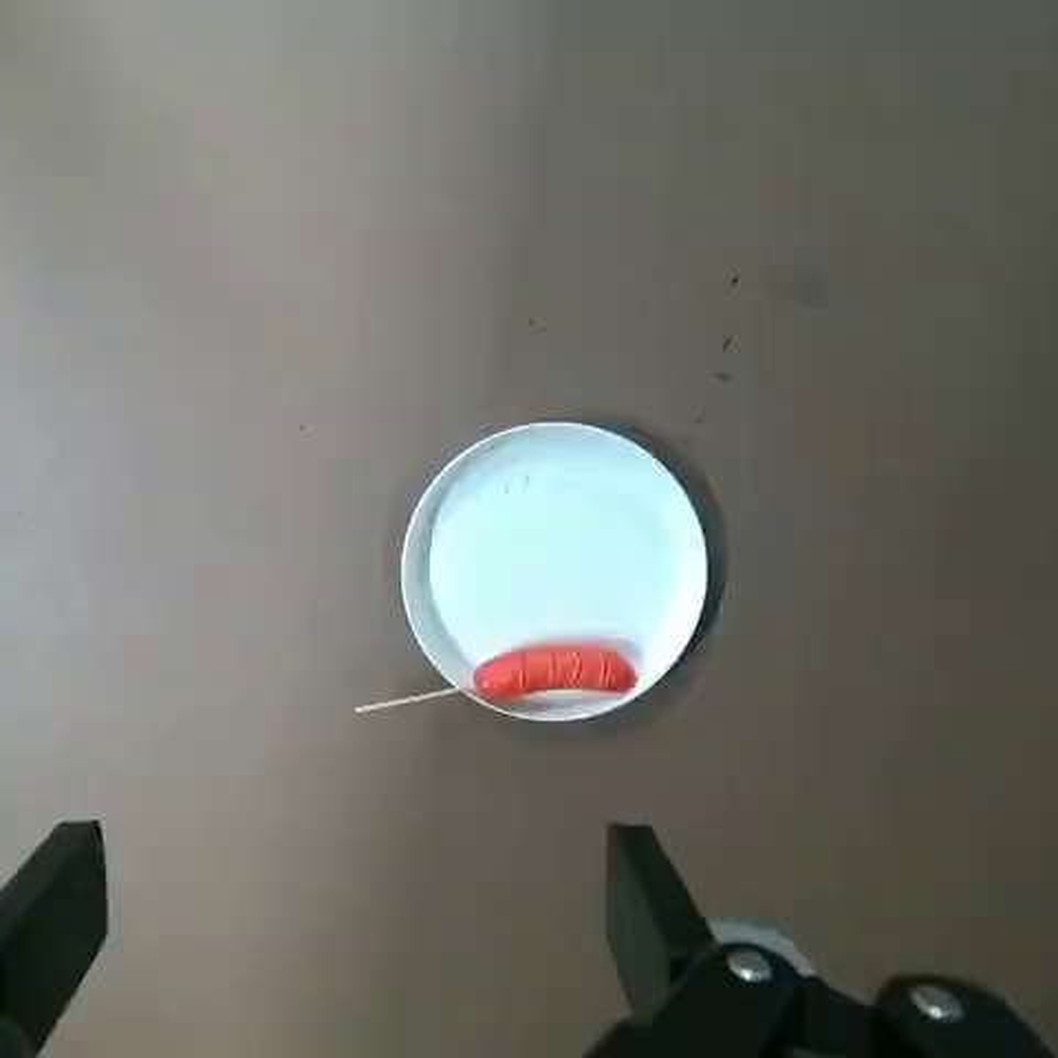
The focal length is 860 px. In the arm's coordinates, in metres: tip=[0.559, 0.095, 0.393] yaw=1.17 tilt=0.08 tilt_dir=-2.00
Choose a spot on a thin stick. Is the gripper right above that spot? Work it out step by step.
Thin stick: pixel (441, 693)
Going straight down, the gripper lands at: (449, 550)
Gap right in the picture: about -0.005 m
Gap up in the picture: about -0.093 m
Picture right, in the arm's axes = (cos(yaw), sin(yaw)) = (cos(1.17), sin(1.17)) = (0.390, 0.921)
Picture up, in the arm's axes = (-sin(yaw), cos(yaw)) = (-0.921, 0.390)
Move = gap right * picture right + gap up * picture up = -0.005 * (0.390, 0.921) + (-0.093) * (-0.921, 0.390) = (0.084, -0.041) m
Target = tip + move = (0.559, 0.095) + (0.084, -0.041) = (0.643, 0.054) m
Length of the move = sqrt(0.084^2 + (-0.041)^2) = 0.093 m
Lined up (within 0.02 m)? 0.093 >= 0.02, so no
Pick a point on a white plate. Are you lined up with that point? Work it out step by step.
White plate: pixel (554, 530)
Going straight down, the gripper lands at: (449, 550)
Gap right in the picture: about 0.065 m
Gap up in the picture: about 0.012 m
Picture right, in the arm's axes = (cos(yaw), sin(yaw)) = (cos(1.17), sin(1.17)) = (0.390, 0.921)
Picture up, in the arm's axes = (-sin(yaw), cos(yaw)) = (-0.921, 0.390)
Move = gap right * picture right + gap up * picture up = 0.065 * (0.390, 0.921) + 0.012 * (-0.921, 0.390) = (0.014, 0.065) m
Target = tip + move = (0.559, 0.095) + (0.014, 0.065) = (0.573, 0.160) m
Length of the move = sqrt(0.014^2 + 0.065^2) = 0.066 m
Lined up (within 0.02 m)? 0.066 >= 0.02, so no
